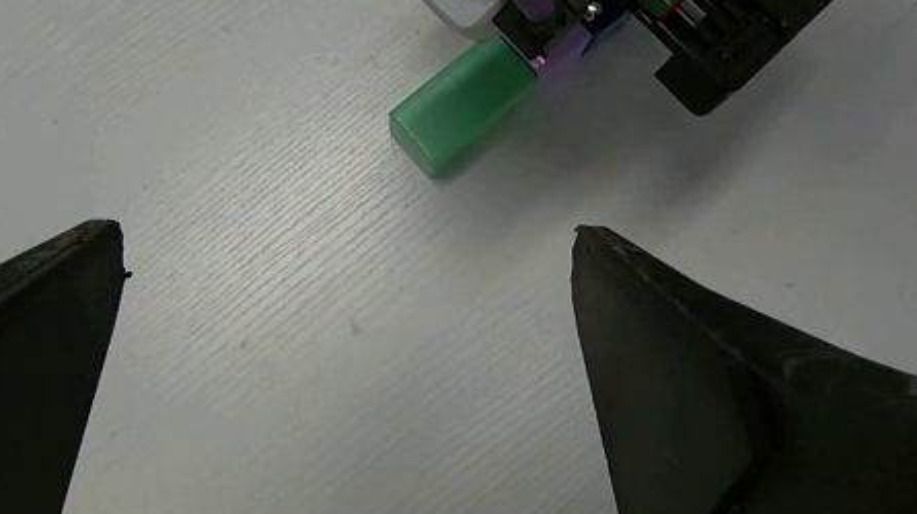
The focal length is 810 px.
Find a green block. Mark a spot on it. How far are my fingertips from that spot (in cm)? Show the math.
Where the fingertips would meet: pixel (342, 242), depth ≈ 14.9 cm
Green block: pixel (461, 103), depth ≈ 34.0 cm
Ahead = object depth - fingertip depth = 34.0 - 14.9 = 19.1 cm
Right of the fingertips ≈ 4.3 cm
Down from the fingertips ≈ -3.7 cm
Distance = √(ahead² + right² + down²) = √(19.1² + 4.3² + (-3.7)²) = 19.9 cm
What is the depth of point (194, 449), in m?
0.341
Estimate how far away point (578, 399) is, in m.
0.339
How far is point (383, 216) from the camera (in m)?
0.361
